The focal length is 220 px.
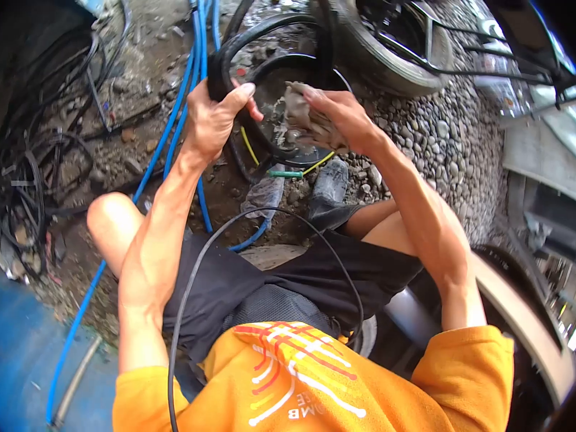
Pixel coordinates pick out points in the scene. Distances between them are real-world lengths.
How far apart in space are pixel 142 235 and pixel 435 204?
39.3cm

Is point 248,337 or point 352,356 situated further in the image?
point 248,337

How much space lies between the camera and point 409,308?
0.722 metres

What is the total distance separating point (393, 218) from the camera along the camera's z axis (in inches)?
14.64

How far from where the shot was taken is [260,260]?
591 mm

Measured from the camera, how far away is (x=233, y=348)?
0.952 feet

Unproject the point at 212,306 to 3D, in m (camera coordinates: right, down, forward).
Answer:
(-0.126, 0.152, 0.335)

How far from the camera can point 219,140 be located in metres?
0.250

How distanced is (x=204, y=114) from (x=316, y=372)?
320 millimetres

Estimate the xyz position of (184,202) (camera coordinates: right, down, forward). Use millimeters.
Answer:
(-134, -19, 267)

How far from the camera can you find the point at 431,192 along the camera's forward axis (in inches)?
10.36

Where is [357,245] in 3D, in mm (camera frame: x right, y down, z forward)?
(135, 56, 413)

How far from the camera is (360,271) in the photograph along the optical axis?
1.234ft

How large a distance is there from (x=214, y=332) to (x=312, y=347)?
0.202 m

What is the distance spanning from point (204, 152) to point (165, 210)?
8.7 cm

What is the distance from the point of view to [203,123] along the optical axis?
0.233 metres

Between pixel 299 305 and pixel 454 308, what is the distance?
0.252 metres

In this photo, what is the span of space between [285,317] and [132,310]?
23.7 centimetres

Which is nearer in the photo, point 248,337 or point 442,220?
point 442,220

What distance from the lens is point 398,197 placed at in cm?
30.3
